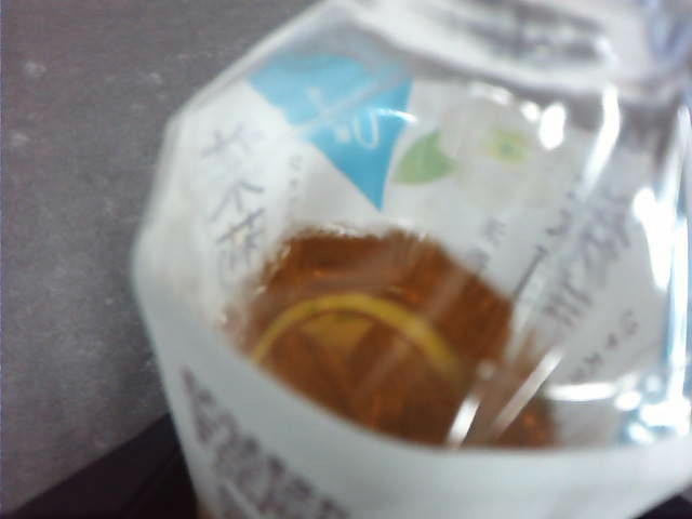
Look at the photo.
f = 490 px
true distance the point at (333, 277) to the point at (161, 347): 9.1cm
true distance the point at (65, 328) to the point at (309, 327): 14.7cm
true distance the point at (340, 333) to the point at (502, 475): 11.1cm
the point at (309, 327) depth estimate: 20.0cm
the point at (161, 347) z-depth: 21.5cm
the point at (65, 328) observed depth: 26.0cm
